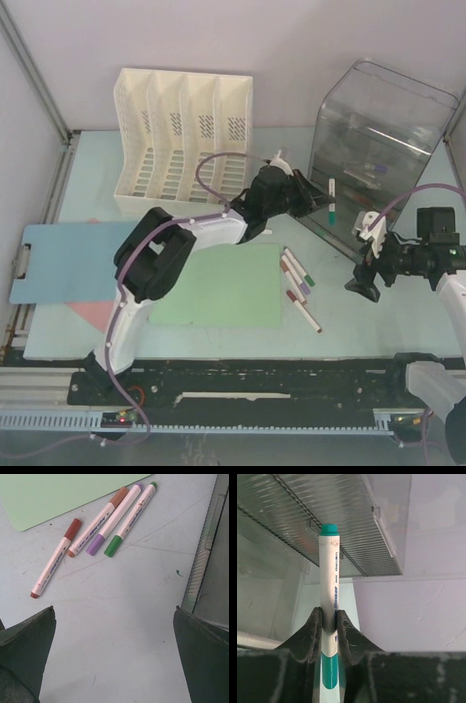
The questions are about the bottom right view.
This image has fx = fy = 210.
Right now, the white teal-capped marker near (328, 576) is 35 millimeters from the gripper tips.
